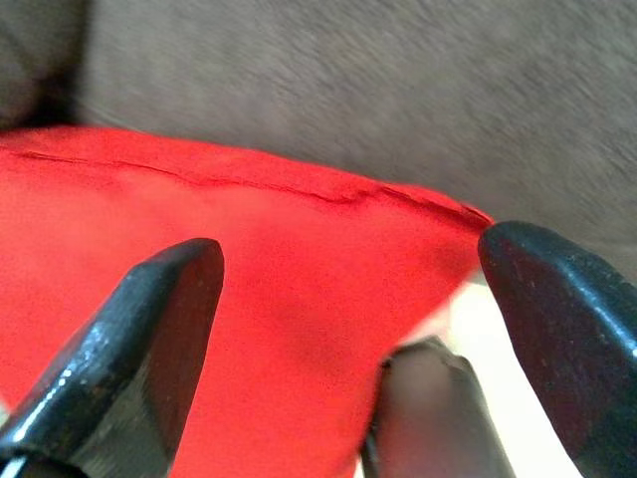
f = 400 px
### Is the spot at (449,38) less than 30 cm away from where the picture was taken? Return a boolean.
true

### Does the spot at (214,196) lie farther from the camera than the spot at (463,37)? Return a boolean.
true

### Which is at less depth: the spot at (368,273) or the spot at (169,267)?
the spot at (169,267)

